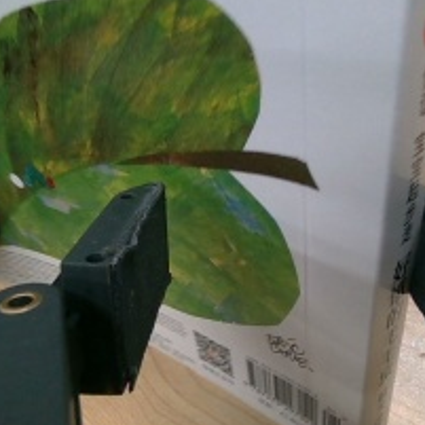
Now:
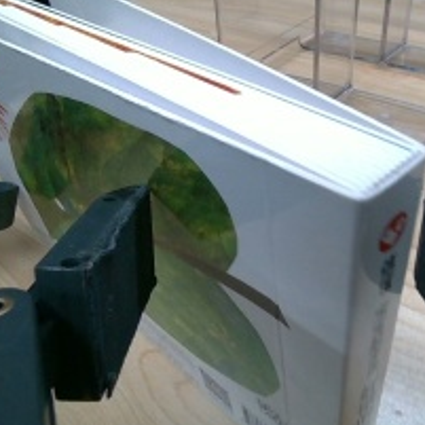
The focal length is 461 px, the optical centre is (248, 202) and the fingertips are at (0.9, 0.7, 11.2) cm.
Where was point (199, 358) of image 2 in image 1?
[195, 315]
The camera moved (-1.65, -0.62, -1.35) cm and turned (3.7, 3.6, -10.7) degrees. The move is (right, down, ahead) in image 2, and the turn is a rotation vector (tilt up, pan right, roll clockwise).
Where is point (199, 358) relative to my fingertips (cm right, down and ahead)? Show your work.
In image 1: (195, 315)
Lens distortion: small
Without the rotation = (195, 315) rotated by (-3.7, -3.6, 10.7) degrees = (141, 333)
Parallax in x = 141 - 199 = -58 px
Pixels from centre = 141 - 248 = -107 px
Depth = (focal length × move right - pixels from centre × move ahead) / parallax = (461 × (-1.65) - (-107) × (-1.35)) / (-58) = (-760.65 - 144.45) / (-58) = -905.1 / (-58) = 15.6 cm
Right of the camera = (x - centre x) × depth / focal length = (199 - 248) × 15.6 / 461 = -1.7 cm
Down from the camera = (y - centre y) × depth / focal length = (358 - 202) × 15.6 / 461 = 5.3 cm
From the fingertips = (right, down, depth) - fingertips = (-1.7, 5.3, 15.6) - (0.9, 0.7, 11.2) = (-2.6, 4.6, 4.4) cm
Between the fingers? no
